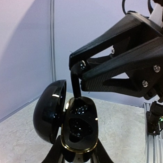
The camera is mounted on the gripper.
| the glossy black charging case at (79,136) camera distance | 0.062 m |
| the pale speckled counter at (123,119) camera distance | 0.600 m |
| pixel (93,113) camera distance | 0.080 m |
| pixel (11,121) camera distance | 0.538 m |
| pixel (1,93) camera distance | 0.548 m |
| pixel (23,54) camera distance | 0.659 m |
